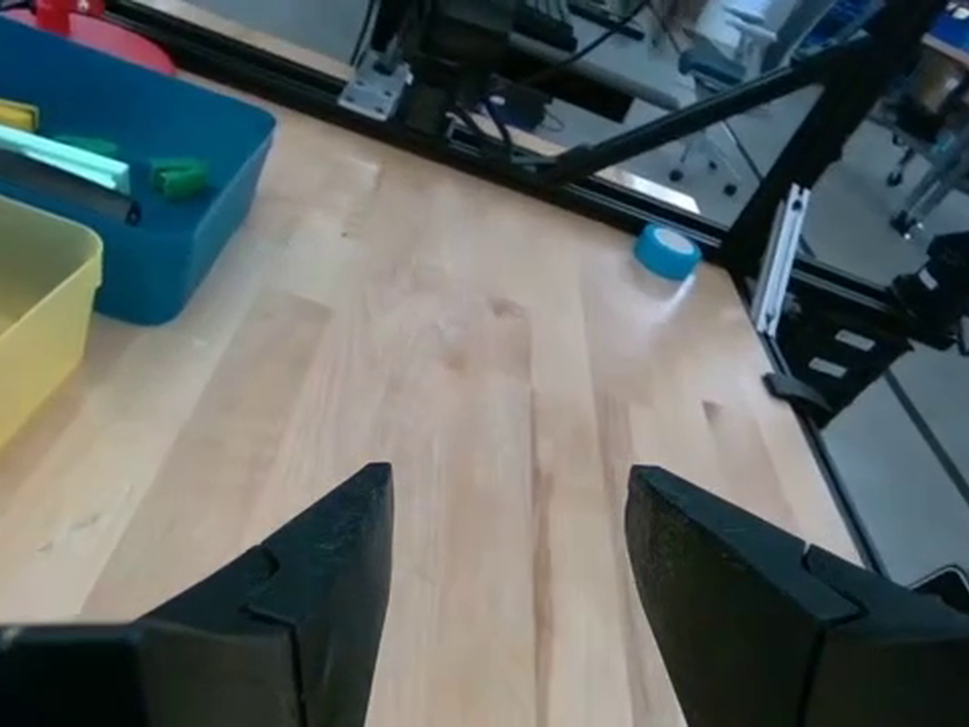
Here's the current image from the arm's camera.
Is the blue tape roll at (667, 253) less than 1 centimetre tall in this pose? nope
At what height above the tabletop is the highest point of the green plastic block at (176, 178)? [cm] approx. 1.9 centimetres
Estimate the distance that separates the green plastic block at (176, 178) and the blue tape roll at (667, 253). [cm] approx. 43.5 centimetres
